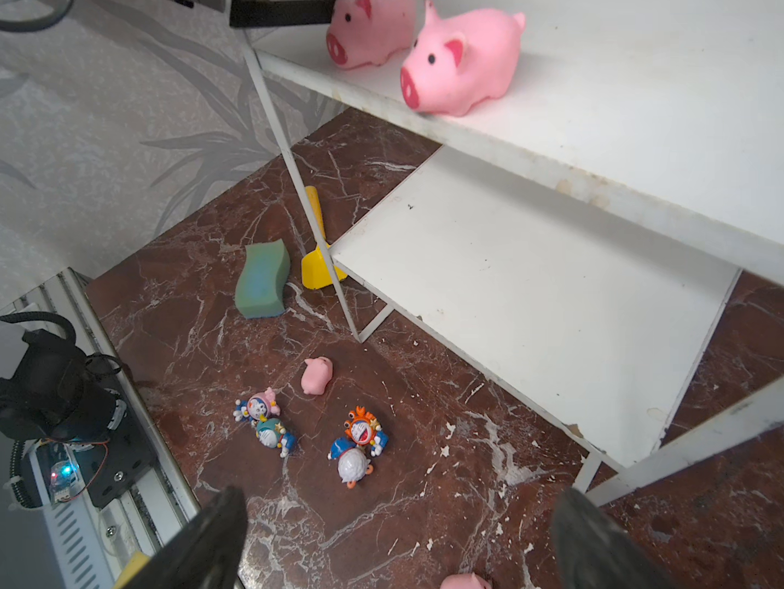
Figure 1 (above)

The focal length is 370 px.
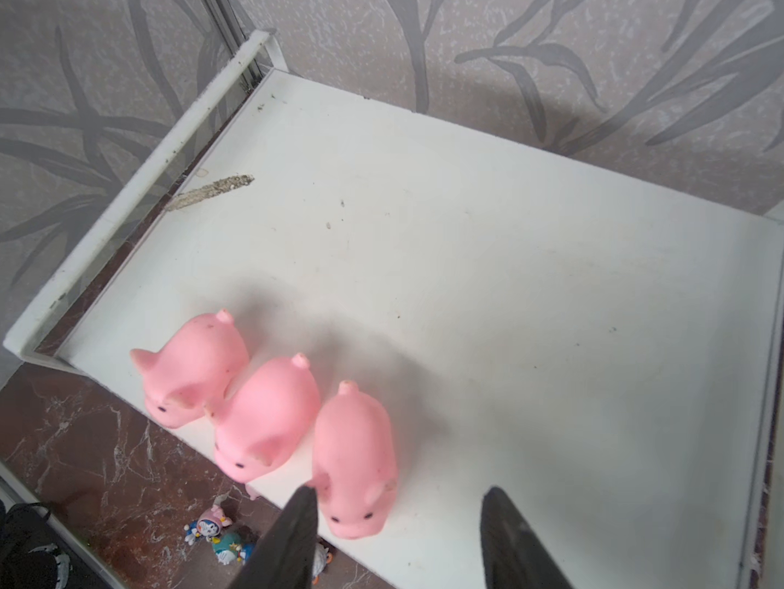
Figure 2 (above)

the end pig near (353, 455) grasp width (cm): 3.0
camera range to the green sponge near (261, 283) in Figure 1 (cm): 52.2
